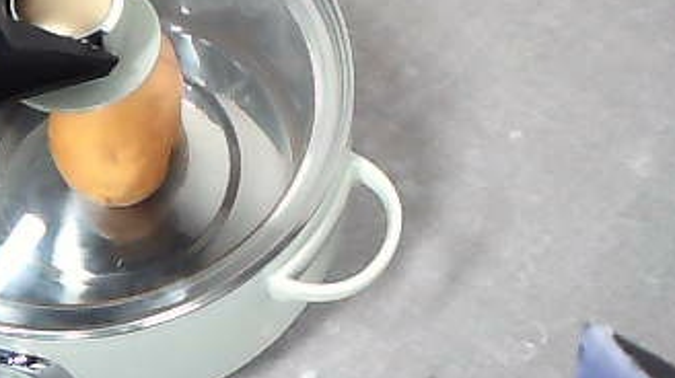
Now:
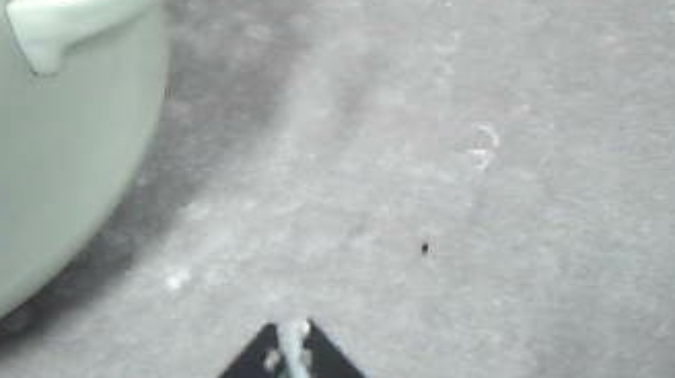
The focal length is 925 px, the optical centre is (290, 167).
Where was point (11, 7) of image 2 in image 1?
[271, 278]
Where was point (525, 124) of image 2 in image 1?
[568, 332]
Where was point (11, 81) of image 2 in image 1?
[255, 306]
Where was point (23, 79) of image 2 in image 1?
[262, 302]
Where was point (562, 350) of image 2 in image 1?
out of view
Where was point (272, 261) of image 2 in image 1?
out of view
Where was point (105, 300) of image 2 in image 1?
[259, 377]
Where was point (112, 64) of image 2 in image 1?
[310, 272]
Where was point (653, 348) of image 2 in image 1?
out of view
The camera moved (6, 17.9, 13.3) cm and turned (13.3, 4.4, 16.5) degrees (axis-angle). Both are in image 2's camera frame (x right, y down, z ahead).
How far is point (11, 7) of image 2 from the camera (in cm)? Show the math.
In image 1: (271, 278)
Lens distortion: small
Without the rotation = (271, 278) rotated by (-13.3, -4.4, -16.5) degrees = (264, 516)
Disparity in y = 516 - 7 = 509 px
Pixels from centre = 516 - 167 = 349 px
Depth = (focal length * move down - pixels from centre * move ahead) / disparity = (925 * 17.9 - 349 * 13.3) / 509 = (16557.5 - 4641.7) / 509 = 11915.8 / 509 = 23.4 cm
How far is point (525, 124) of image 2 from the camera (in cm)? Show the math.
In image 1: (568, 332)
Lens distortion: small
Without the rotation = (568, 332) rotated by (-13.3, -4.4, -16.5) degrees = (575, 476)
Disparity in y = 476 - 124 = 352 px
Pixels from centre = 476 - 167 = 309 px
Depth = (focal length * move down - pixels from centre * move ahead) / disparity = (925 * 17.9 - 309 * 13.3) / 352 = (16557.5 - 4109.7) / 352 = 12447.8 / 352 = 35.4 cm
